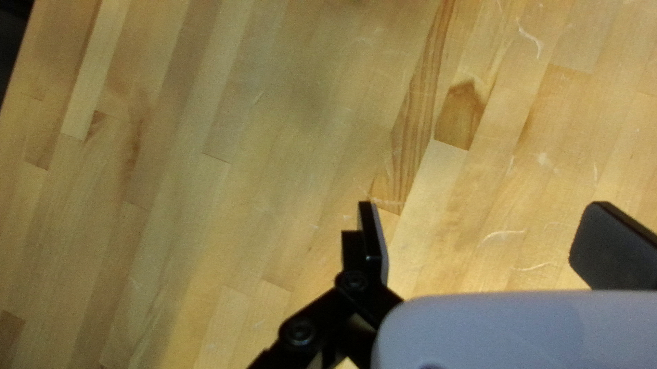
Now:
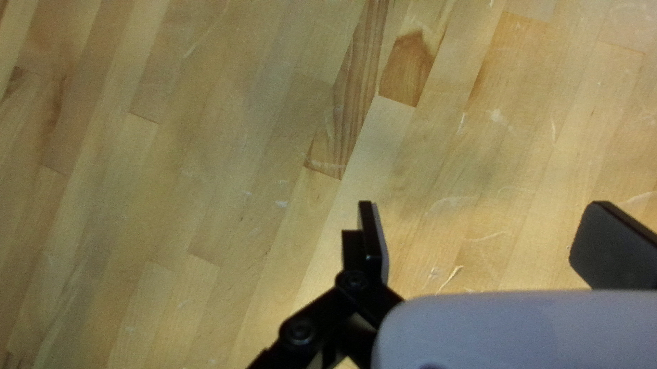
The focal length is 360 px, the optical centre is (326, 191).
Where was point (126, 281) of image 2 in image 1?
[206, 304]
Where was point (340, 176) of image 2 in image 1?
[399, 212]
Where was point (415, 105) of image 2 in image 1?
[467, 148]
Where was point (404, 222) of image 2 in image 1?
[458, 253]
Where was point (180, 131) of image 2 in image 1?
[251, 170]
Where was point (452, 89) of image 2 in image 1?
[502, 134]
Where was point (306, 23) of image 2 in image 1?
[365, 73]
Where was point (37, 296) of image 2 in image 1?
[125, 316]
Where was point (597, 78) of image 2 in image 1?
[636, 125]
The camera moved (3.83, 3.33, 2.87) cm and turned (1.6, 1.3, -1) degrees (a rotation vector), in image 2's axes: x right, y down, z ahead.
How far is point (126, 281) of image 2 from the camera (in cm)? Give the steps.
Same point in image 1: (206, 304)
Lens distortion: small
With the camera's turn undone = (206, 304) rotated by (-1.6, -1.3, 1) degrees = (194, 314)
Parallax in x = 194 - 126 = 68 px
Pixels from centre = 194 - 326 = -132 px
Depth = (focal length · move right - pixels from centre · move ahead) / parallax = (360 · 3.83 - (-132) · 2.87) / 68 = (1378.8 - (-378.84)) / 68 = 1757.64 / 68 = 25.8 cm
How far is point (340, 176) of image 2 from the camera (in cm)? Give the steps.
Same point in image 1: (399, 212)
Lens distortion: small
With the camera's turn undone = (399, 212) rotated by (-1.6, -1.3, 1) degrees = (390, 223)
Parallax in x = 390 - 340 = 50 px
Pixels from centre = 390 - 326 = 64 px
Depth = (focal length · move right - pixels from centre · move ahead) / parallax = (360 · 3.83 - 64 · 2.87) / 50 = (1378.8 - 183.68) / 50 = 1195.12 / 50 = 23.9 cm
